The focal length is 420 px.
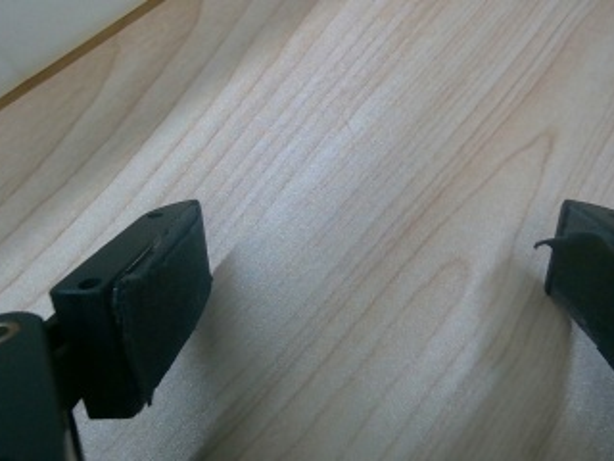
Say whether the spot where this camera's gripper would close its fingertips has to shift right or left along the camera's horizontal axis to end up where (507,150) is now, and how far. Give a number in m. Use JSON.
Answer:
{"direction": "right", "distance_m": 0.035}

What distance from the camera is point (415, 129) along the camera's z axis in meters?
0.12

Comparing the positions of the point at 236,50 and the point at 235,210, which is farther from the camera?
the point at 236,50

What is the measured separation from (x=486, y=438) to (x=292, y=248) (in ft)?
0.20

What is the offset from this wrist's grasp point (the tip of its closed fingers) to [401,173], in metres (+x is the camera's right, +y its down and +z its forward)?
(0.005, -0.017, 0.001)

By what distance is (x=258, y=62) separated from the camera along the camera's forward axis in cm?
13.2

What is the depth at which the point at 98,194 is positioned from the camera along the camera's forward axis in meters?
0.12

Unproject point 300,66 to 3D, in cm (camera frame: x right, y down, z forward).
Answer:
(-0.2, -5.1, 13.0)

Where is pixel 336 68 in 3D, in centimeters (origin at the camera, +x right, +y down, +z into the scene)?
(0.9, -5.0, 12.9)

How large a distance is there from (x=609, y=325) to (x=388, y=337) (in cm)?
4.5

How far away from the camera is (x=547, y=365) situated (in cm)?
8.8

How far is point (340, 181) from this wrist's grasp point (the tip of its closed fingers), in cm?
1.9

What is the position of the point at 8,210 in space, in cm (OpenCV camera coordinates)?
(-7.8, -0.5, 11.7)

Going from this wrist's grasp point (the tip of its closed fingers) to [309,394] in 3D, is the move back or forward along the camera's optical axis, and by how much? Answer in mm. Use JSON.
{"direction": "back", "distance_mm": 19}

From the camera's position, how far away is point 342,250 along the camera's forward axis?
104 mm

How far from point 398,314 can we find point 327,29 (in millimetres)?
96

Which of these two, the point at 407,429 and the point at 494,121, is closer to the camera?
the point at 407,429

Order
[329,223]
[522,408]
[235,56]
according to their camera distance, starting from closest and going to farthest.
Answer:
[522,408] → [329,223] → [235,56]

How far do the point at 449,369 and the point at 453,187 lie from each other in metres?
0.05

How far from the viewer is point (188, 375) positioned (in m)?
0.10

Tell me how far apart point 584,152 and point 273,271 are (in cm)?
9.2

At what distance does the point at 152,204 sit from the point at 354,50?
3.03 inches

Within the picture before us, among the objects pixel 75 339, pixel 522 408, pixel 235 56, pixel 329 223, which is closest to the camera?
pixel 75 339

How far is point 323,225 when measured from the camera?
0.11 m

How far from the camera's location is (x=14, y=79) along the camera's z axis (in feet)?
0.43

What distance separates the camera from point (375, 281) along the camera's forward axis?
0.328 ft

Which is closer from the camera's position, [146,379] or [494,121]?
[146,379]
